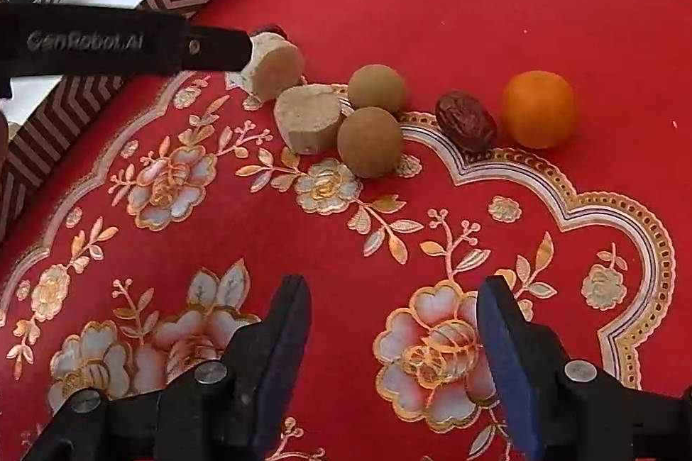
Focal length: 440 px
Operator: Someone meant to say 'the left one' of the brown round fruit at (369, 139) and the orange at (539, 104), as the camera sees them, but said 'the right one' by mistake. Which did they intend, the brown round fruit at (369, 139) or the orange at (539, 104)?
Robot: the brown round fruit
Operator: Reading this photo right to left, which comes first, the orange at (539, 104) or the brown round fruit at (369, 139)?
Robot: the orange
